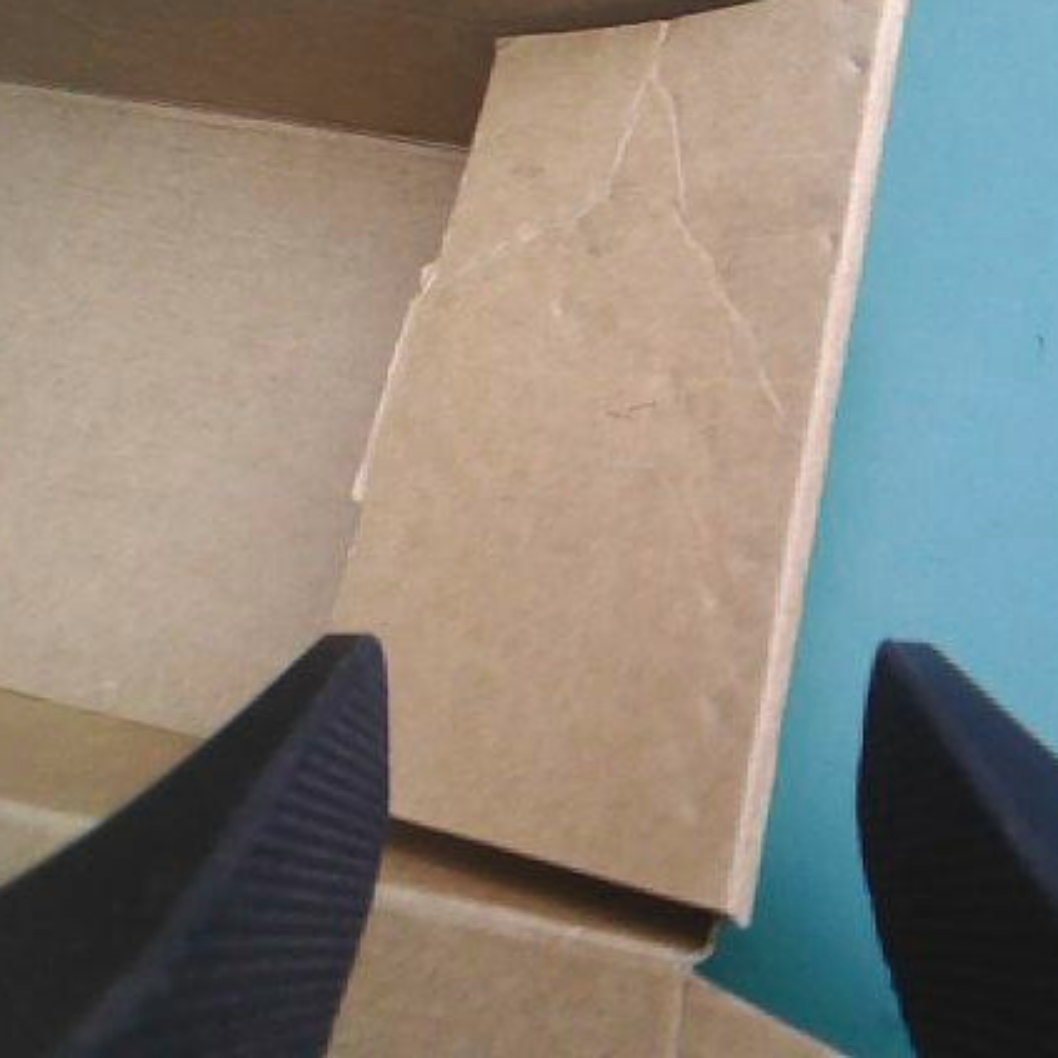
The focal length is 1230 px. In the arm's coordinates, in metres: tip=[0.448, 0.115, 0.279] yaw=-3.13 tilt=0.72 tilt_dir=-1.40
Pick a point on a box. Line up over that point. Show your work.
Box: at (316, 263)
Going straight down, the gripper lands at: (684, 773)
Offset right in the picture ~ -0.111 m
Offset up in the picture ~ 0.143 m
Picture right, in the arm's axes = (cos(yaw), sin(yaw)) = (cos(-3.13), sin(-3.13)) = (-1.000, -0.012)
Picture up, in the arm's axes = (-sin(yaw), cos(yaw)) = (0.012, -1.000)
Move = offset right * picture right + offset up * picture up = -0.111 * (-1.000, -0.012) + 0.143 * (0.012, -1.000) = (0.113, -0.142) m
Target = tip + move = (0.448, 0.115) + (0.113, -0.142) = (0.561, -0.027) m
Length of the move = sqrt(0.113**2 + (-0.142)**2) = 0.181 m
Lined up before the move (within 0.02 m)? 0.181 >= 0.02, so no
